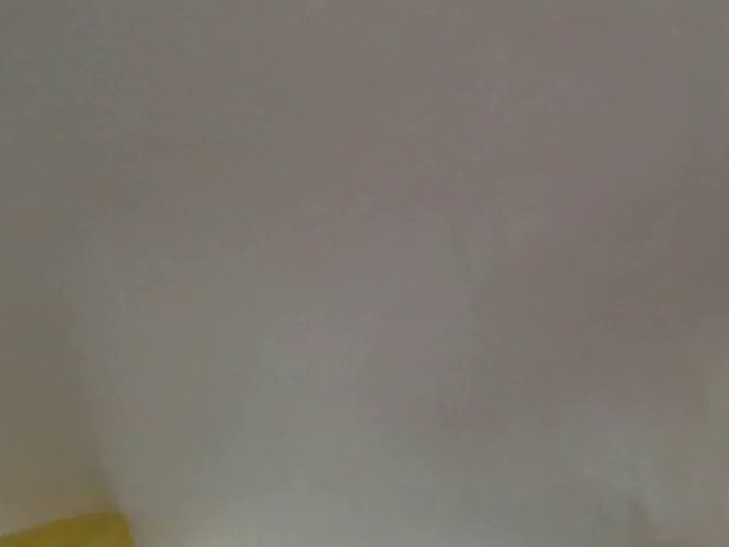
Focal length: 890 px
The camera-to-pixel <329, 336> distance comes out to 9.7 centimeters.
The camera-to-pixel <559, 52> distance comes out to 8.3 centimeters.
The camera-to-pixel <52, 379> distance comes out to 10.4 centimeters.
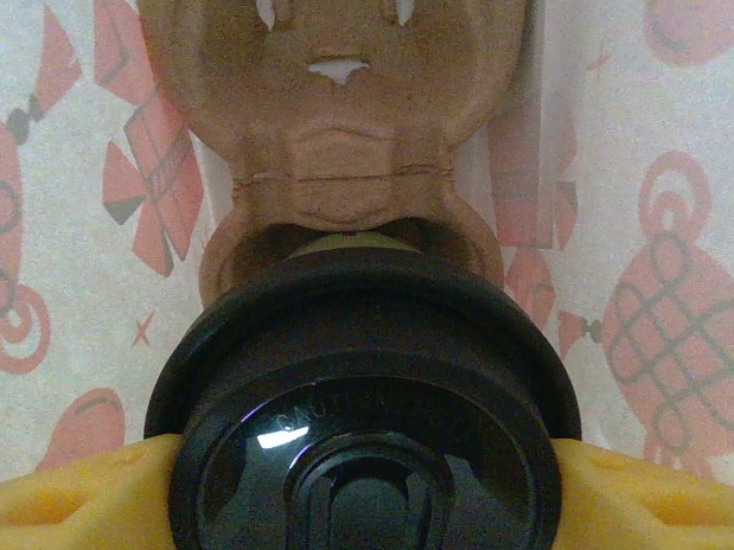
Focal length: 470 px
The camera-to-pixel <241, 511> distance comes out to 7.7 centimeters.
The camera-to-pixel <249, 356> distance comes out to 7.6 centimeters.
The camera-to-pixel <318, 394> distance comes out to 7.2 centimeters.
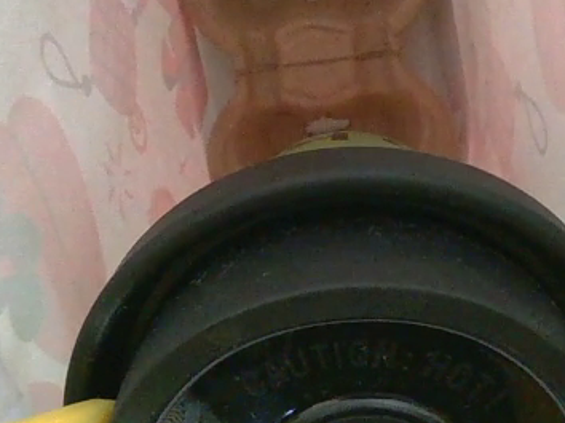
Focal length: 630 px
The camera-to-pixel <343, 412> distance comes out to 7.3 centimeters.
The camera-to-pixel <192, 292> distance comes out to 8.0 centimeters.
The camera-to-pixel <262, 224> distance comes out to 8.1 centimeters.
